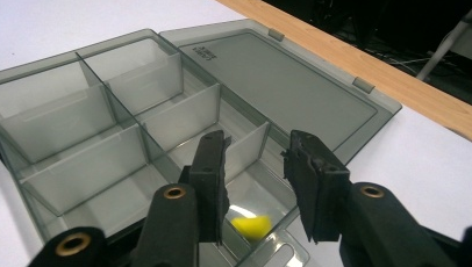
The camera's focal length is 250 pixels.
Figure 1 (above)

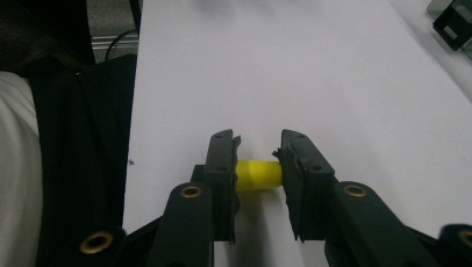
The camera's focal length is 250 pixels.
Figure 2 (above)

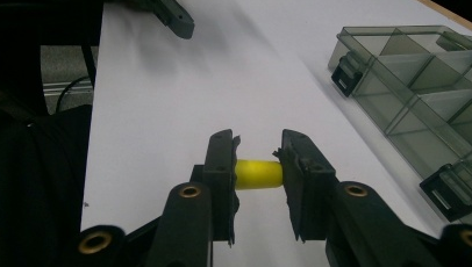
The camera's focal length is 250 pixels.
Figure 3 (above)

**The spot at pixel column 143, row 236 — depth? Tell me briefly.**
6.3cm.

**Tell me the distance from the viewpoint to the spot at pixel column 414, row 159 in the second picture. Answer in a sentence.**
The depth is 12.6cm.

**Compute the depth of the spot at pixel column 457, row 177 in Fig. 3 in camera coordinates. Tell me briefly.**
Depth: 14.5cm.

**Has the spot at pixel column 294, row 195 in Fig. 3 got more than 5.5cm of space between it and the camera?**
Yes.

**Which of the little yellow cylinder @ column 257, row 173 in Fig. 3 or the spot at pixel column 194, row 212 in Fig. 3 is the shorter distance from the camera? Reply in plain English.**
Looks like the spot at pixel column 194, row 212 in Fig. 3.

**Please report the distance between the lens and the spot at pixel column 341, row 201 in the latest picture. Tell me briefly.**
Depth: 6.5cm.

